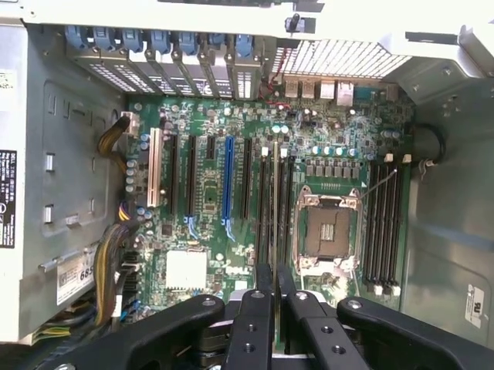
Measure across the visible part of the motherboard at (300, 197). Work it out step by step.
Physical span ~ 31.8 cm
Edge pixels: (125, 199), (407, 197)
Span in pixels = sqrt((407 - 125)**2 + (199 - 197)**2) = 282 px
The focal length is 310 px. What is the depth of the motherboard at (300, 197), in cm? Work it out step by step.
Depth = focal length * physical span / span in pixels = 310 * 31.8 / 282 = 35.0 cm
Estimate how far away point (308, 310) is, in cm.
10.1
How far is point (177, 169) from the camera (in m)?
0.33
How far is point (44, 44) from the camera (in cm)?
20.6
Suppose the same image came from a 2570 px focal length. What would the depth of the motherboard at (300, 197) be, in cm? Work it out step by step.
Depth = focal length * physical span / span in pixels = 2570 * 31.8 / 282 = 289.8 cm
